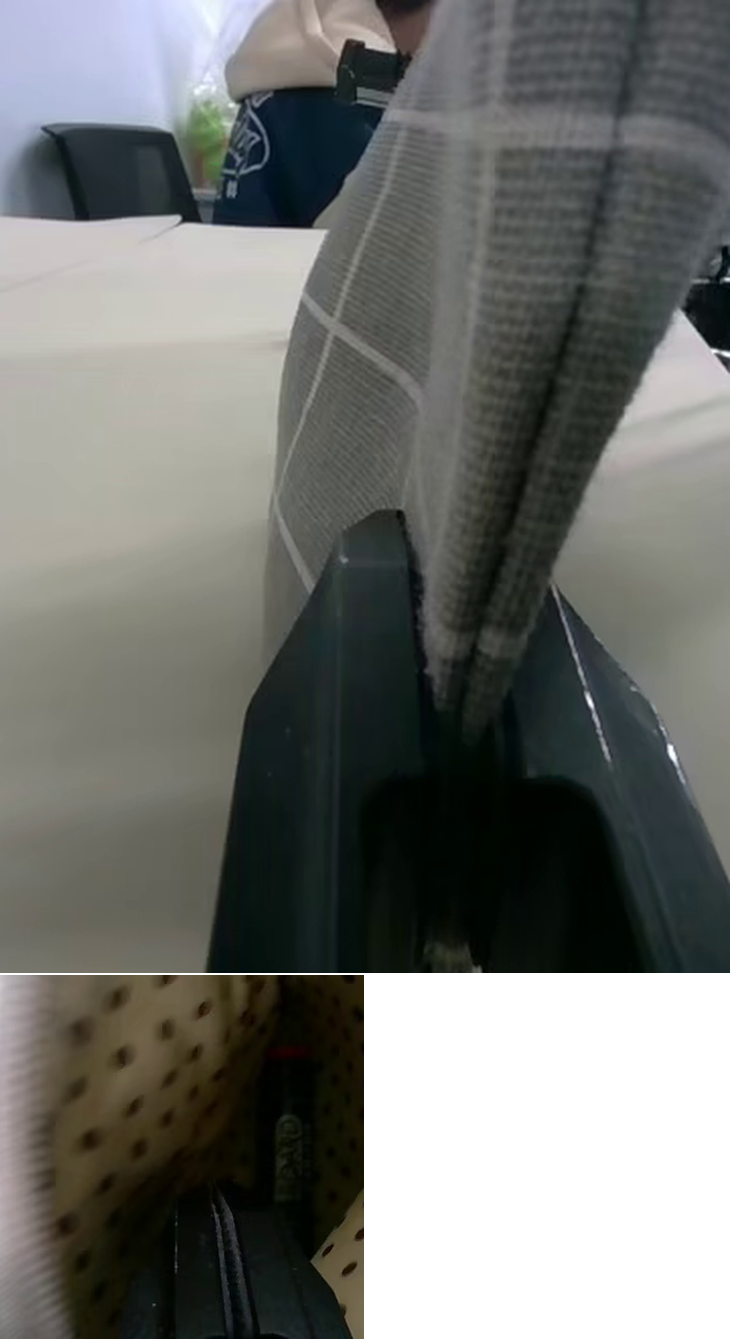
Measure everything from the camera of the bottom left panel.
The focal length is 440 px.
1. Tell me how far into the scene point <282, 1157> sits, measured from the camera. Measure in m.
about 0.124 m
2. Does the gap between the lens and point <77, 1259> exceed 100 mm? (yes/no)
no
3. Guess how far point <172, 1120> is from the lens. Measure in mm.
about 82 mm
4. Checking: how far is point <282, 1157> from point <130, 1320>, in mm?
about 77 mm
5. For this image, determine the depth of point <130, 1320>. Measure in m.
about 0.059 m
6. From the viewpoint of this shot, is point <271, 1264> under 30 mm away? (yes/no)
no
